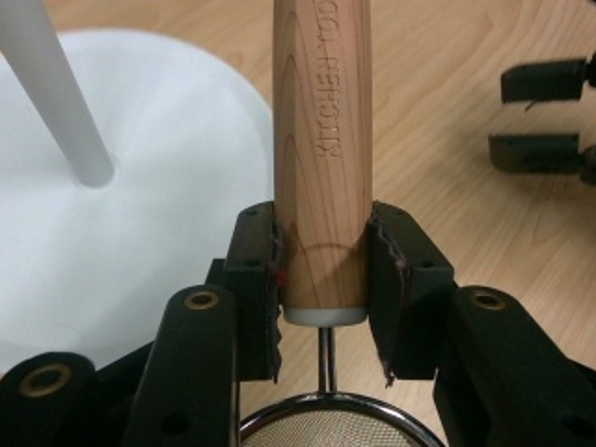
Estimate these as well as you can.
Does the surface at (x=110, y=135) lie farther from the camera than the wooden handle at (x=321, y=140)? Yes or no? Yes
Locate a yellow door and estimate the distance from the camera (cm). Not visible
What's the camera's distance to the surface at (x=474, y=28)? A rough figure will do. 31 cm
